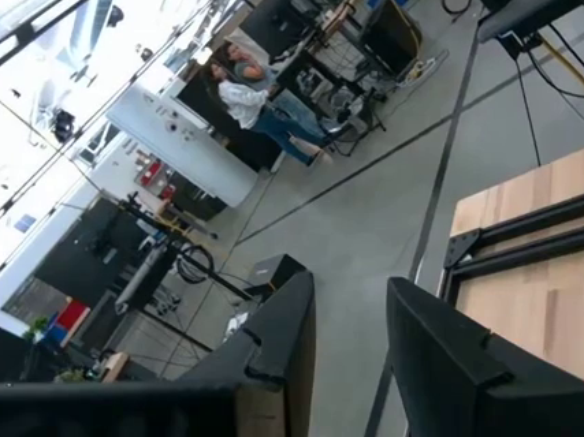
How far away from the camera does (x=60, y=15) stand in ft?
9.192

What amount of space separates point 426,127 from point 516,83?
74.7cm

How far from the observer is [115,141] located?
5.236m

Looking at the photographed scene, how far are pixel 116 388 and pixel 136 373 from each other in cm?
304.5

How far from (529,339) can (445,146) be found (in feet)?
8.218

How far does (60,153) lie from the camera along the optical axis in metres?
4.699

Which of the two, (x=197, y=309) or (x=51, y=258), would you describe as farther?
(x=197, y=309)

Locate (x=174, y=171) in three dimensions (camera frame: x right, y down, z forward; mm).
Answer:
(-1462, -590, 5603)

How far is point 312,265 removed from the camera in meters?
3.393

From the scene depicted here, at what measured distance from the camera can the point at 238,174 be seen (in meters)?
5.757

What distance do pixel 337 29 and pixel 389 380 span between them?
3.397 metres

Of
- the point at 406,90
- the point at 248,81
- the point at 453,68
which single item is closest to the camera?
the point at 453,68

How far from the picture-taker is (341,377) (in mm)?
2257

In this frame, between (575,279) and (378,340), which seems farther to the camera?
(378,340)

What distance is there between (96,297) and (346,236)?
1.759 meters

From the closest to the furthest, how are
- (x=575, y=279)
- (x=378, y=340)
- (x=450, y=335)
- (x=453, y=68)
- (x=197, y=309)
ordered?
(x=450, y=335) < (x=575, y=279) < (x=378, y=340) < (x=453, y=68) < (x=197, y=309)

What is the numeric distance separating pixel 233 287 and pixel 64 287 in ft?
3.984

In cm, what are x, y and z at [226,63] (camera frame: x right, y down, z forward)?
(-63.5, -151.4, 433.9)

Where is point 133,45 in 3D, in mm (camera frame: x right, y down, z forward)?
(-1701, -1862, 4816)

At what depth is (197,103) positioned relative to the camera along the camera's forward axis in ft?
17.203

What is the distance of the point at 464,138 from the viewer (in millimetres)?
2690

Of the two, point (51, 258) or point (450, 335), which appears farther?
point (51, 258)

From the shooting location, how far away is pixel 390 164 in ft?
10.969
